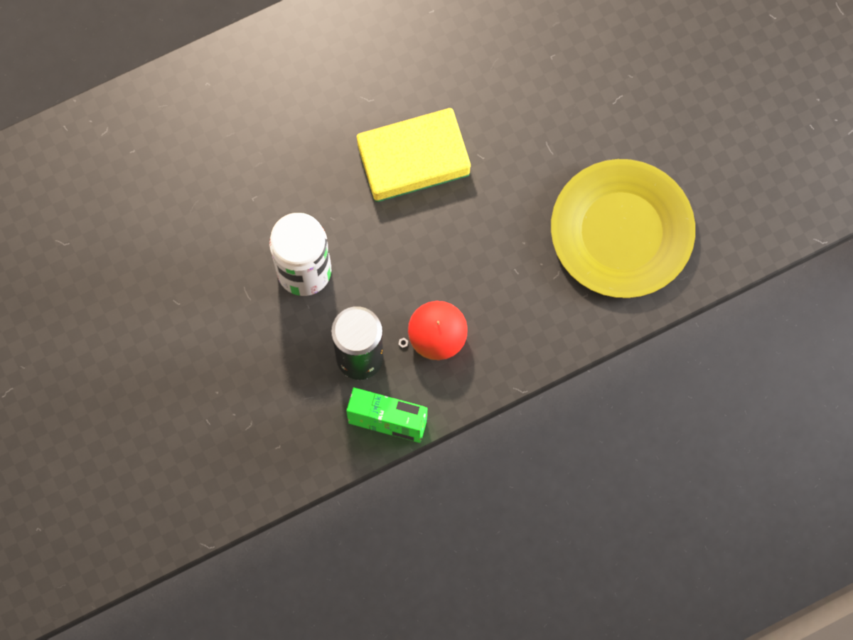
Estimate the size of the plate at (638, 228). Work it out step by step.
Actual size ≈ 16.4 cm
Opposite edges: (551, 228), (694, 228)
Apparent size = 694 − 551 = 143 px
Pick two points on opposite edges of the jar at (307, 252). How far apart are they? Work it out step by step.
Actual size ≈ 6.0 cm
Opposite edges: (273, 259), (327, 249)
Apparent size = √((327 − 273)² + (259 − 249)²) = 55 px
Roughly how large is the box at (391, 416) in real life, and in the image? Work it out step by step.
Actual size ≈ 8.5 cm
Opposite edges: (348, 404), (424, 425)
Apparent size = √((424 − 348)² + (425 − 404)²) = 79 px
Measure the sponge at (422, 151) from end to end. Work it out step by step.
Actual size ≈ 11.6 cm
Opposite edges: (364, 168), (462, 141)
Apparent size = √((462 − 364)² + (168 − 141)²) = 102 px
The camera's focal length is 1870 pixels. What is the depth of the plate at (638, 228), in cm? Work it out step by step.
Depth = focal length × actual size / apparent size = 1870 × 16.4 / 143 = 214.5 cm
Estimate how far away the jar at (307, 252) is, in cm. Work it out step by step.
Depth = focal length × actual size / apparent size = 1870 × 6.0 / 55 = 204.0 cm
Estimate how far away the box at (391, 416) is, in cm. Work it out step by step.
Depth = focal length × actual size / apparent size = 1870 × 8.5 / 79 = 201.2 cm
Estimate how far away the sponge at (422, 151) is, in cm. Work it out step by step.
Depth = focal length × actual size / apparent size = 1870 × 11.6 / 102 = 212.7 cm
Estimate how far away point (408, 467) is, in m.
3.032
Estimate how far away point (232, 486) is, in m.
2.075
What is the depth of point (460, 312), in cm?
212.5
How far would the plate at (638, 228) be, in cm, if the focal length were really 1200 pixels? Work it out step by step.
Depth = focal length × actual size / apparent size = 1200 × 16.4 / 143 = 137.6 cm
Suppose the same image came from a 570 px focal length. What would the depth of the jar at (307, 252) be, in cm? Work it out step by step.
Depth = focal length × actual size / apparent size = 570 × 6.0 / 55 = 62.2 cm
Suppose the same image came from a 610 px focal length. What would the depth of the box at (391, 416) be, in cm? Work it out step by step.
Depth = focal length × actual size / apparent size = 610 × 8.5 / 79 = 65.6 cm
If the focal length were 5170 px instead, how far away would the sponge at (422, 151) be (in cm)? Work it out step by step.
Depth = focal length × actual size / apparent size = 5170 × 11.6 / 102 = 588.0 cm
